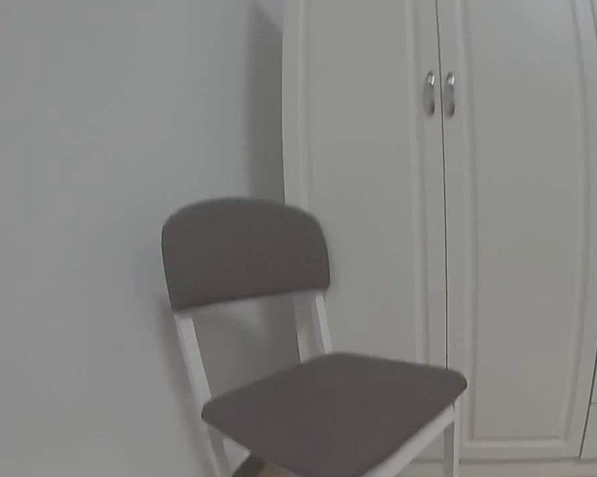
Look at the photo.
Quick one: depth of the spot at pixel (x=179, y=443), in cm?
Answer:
73.9 centimetres
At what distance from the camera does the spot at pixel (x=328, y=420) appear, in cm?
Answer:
47.0 centimetres
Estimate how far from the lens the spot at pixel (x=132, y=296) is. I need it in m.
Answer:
0.728 metres
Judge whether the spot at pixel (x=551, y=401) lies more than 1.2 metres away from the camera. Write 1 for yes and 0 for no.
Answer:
0
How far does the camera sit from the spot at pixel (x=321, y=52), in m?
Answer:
0.902 metres
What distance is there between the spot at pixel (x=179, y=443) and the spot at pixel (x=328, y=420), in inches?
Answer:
18.7 inches
